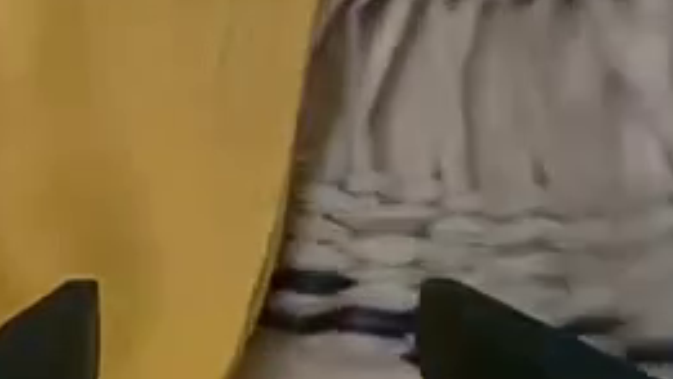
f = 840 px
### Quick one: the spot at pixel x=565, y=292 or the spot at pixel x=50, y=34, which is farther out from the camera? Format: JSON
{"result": "spot at pixel x=50, y=34"}

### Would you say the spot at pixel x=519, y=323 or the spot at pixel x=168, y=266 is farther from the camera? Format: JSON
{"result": "spot at pixel x=168, y=266"}

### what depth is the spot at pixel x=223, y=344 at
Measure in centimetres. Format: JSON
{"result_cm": 14.7}

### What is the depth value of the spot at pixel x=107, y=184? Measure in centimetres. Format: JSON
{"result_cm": 15.5}

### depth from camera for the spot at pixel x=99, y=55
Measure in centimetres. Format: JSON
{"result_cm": 15.6}

